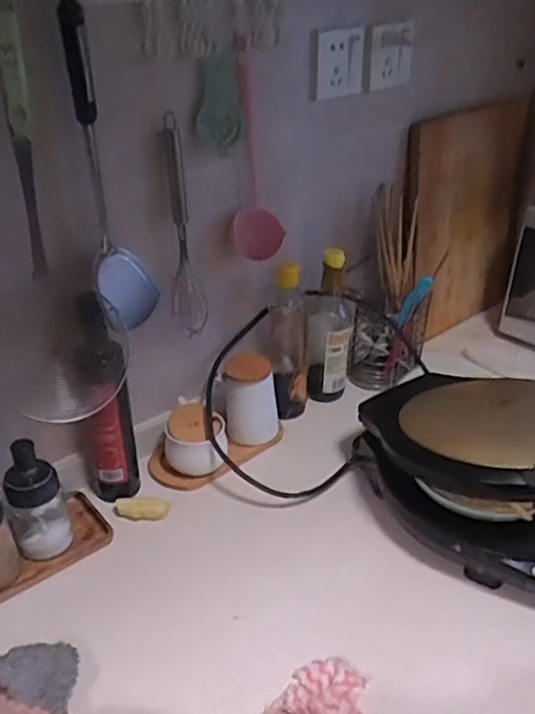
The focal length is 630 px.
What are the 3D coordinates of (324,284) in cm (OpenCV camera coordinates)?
(8.9, -11.3, 98.8)

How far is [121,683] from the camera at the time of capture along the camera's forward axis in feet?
1.990

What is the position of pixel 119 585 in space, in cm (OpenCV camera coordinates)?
(-17.1, 26.4, 71.0)

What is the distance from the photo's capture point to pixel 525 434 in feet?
2.407

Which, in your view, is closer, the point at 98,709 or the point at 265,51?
the point at 98,709

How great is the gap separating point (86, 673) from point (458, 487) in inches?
16.72

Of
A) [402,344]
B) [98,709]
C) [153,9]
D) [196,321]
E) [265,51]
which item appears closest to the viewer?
[98,709]

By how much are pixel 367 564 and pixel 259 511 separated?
15.1 centimetres

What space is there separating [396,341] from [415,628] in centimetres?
47.2

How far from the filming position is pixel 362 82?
33.12 inches

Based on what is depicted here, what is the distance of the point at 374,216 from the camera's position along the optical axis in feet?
3.185

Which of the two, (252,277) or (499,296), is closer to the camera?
(252,277)

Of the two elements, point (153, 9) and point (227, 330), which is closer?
point (153, 9)

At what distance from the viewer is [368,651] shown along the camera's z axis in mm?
646

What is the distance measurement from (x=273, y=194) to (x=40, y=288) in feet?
1.333

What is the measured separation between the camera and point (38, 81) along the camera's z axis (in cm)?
60.5

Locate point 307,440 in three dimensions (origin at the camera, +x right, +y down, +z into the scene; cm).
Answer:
(6.1, 12.9, 95.9)

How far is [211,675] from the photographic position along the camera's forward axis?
621 mm

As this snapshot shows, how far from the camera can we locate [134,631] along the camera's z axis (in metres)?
0.659

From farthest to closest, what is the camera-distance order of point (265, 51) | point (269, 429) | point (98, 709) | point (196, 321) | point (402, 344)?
1. point (402, 344)
2. point (269, 429)
3. point (196, 321)
4. point (265, 51)
5. point (98, 709)

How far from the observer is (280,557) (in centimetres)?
74.4

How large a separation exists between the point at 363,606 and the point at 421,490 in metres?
0.146

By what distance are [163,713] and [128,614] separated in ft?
0.401
